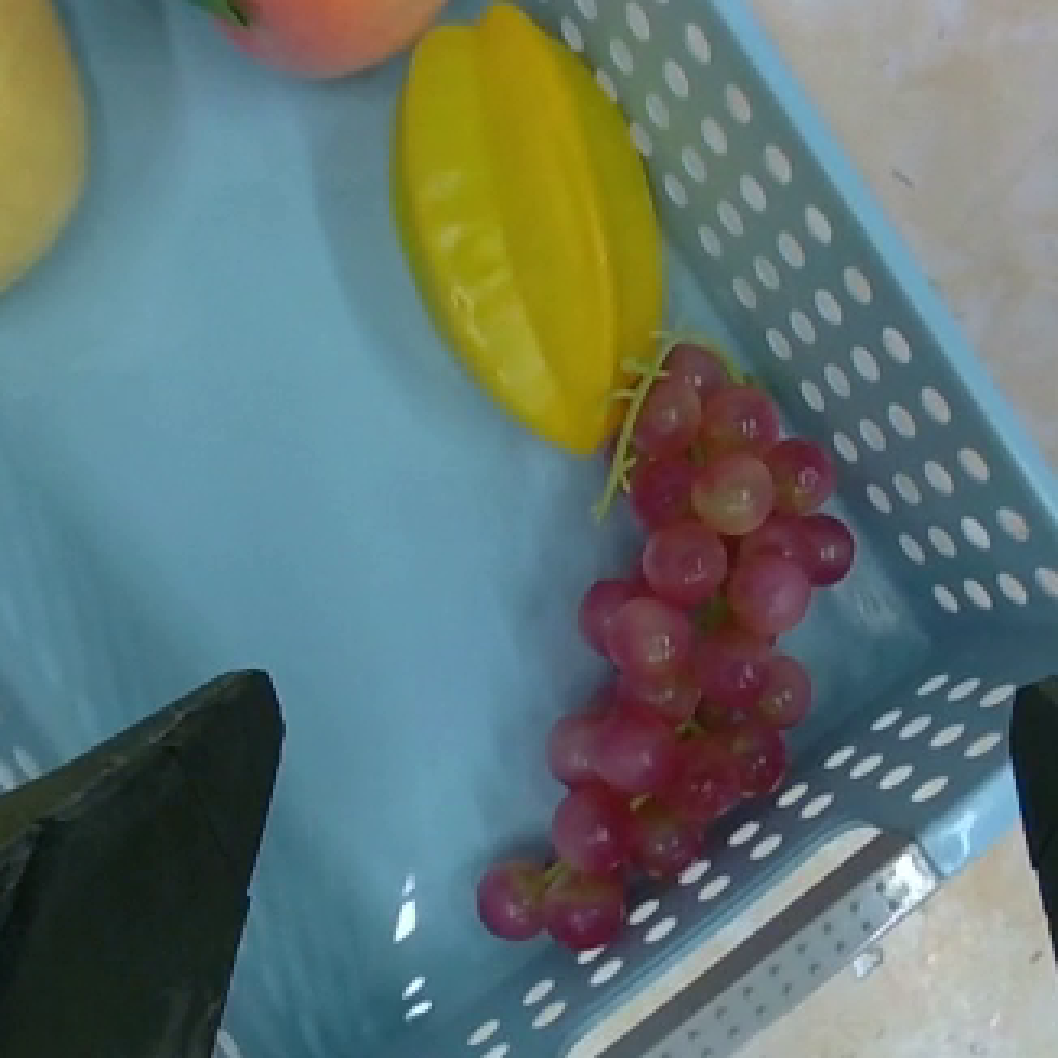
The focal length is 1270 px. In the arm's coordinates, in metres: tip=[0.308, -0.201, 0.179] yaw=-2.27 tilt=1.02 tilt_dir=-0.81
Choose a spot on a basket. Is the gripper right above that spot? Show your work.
Basket: at (202, 455)
Where the gripper would land: (536, 716)
Error right in the image ≈ -0.080 m
Error up in the image ≈ 0.061 m
Image right, in the arm's axes = (cos(yaw), sin(yaw)) = (cos(-2.27), sin(-2.27)) = (-0.644, -0.765)
Image up, in the arm's axes = (-sin(yaw), cos(yaw)) = (0.765, -0.644)
Move = error right · image right + error up · image up = -0.080 · (-0.644, -0.765) + 0.061 · (0.765, -0.644) = (0.098, 0.022) m
Target = tip + move = (0.308, -0.201) + (0.098, 0.022) = (0.406, -0.179) m
Length of the move = √(0.098² + 0.022²) = 0.100 m
Lined up (within 0.02 m)? 0.100 ≥ 0.02, so no
